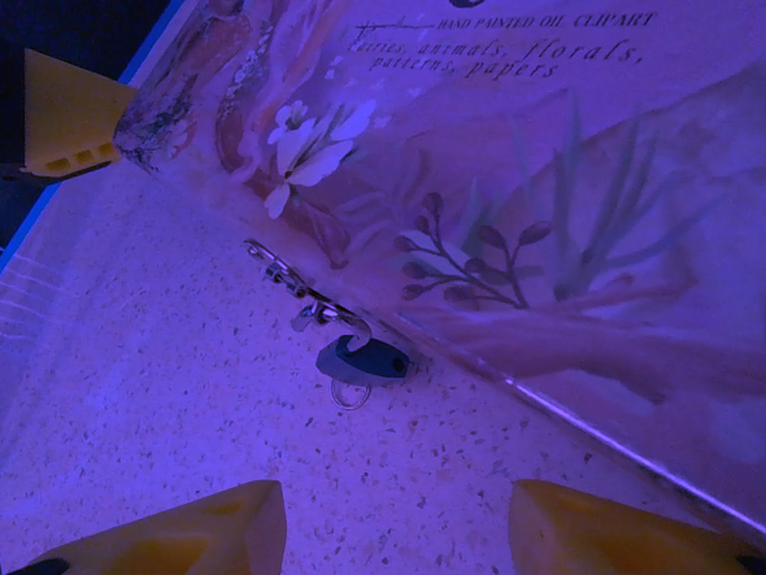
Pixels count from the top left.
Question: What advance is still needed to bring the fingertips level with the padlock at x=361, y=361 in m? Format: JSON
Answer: {"value_m": 0.068}

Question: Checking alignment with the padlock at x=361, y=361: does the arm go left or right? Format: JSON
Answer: {"value": "left"}

